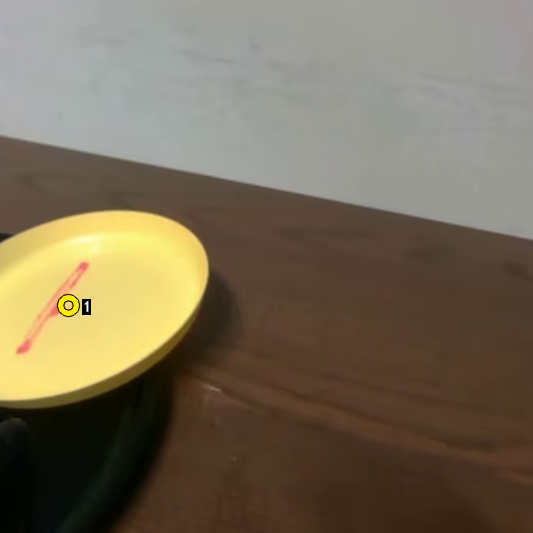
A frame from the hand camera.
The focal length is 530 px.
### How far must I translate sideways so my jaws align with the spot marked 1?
Left 15.0 cm.

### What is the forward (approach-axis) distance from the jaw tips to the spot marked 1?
24.6 cm.

